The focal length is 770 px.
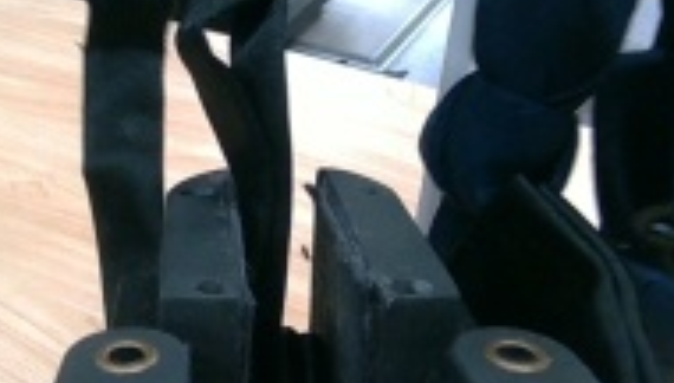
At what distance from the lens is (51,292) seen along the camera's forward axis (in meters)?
0.307

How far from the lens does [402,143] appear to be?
415 mm

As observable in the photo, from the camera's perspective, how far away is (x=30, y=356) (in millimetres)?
281

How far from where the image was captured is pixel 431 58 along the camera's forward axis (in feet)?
6.033

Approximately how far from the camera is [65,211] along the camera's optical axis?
34.9 cm

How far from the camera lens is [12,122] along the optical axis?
401mm

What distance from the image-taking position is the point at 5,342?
284 mm

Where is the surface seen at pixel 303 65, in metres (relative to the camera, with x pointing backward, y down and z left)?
(-0.471, -0.076, 0.022)

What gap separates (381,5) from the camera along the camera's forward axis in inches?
80.90

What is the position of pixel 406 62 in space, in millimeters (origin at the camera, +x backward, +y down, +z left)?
(-1821, -297, -151)
